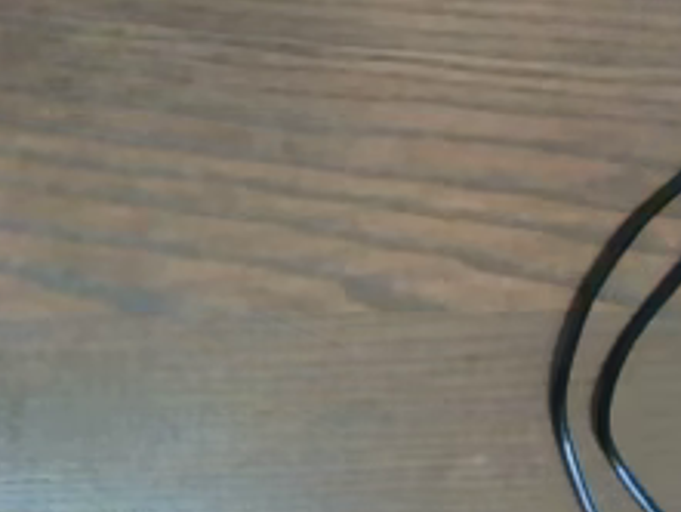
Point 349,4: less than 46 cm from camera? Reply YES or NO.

YES.

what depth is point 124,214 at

I'd say 33.0 cm.

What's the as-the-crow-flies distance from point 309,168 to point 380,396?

They're about 8.3 cm apart.

